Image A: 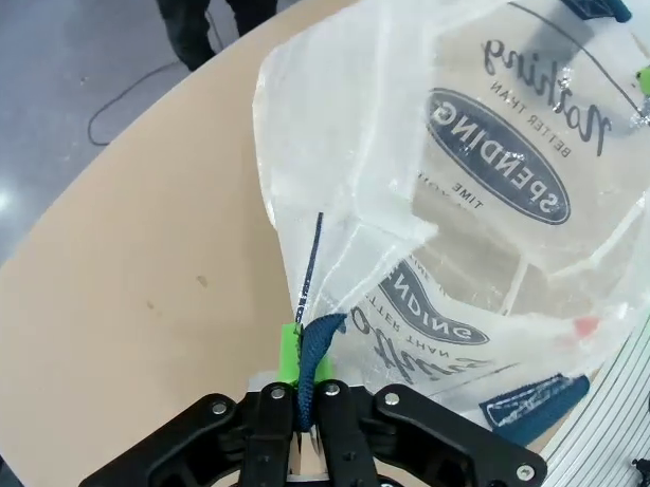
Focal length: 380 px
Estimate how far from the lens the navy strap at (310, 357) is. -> About 12.4 cm from the camera.
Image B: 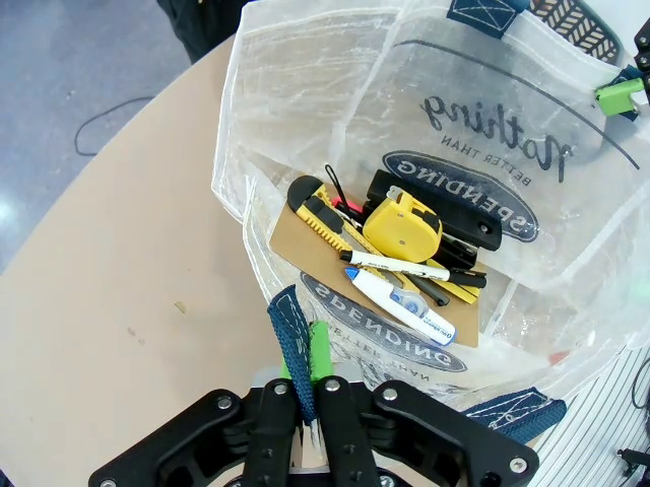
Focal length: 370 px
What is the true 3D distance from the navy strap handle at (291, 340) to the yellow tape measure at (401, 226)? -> The distance is about 10.3 cm.
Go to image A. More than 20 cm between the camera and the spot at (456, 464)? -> no
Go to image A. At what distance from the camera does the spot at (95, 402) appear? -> I'd estimate 32.8 cm.
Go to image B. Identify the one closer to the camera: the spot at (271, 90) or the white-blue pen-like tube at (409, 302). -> The spot at (271, 90) is in front.
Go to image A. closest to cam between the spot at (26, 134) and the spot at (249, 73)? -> That would be the spot at (249, 73).
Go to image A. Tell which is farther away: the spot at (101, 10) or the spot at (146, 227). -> The spot at (101, 10) is deeper.
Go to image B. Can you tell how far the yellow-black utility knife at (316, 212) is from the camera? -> About 21.4 cm from the camera.
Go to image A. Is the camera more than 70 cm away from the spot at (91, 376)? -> no
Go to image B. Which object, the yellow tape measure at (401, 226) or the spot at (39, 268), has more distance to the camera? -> It's the spot at (39, 268).
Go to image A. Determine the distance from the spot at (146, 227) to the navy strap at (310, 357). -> 30.5 cm
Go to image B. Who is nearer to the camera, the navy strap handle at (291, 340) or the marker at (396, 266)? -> Closer: the navy strap handle
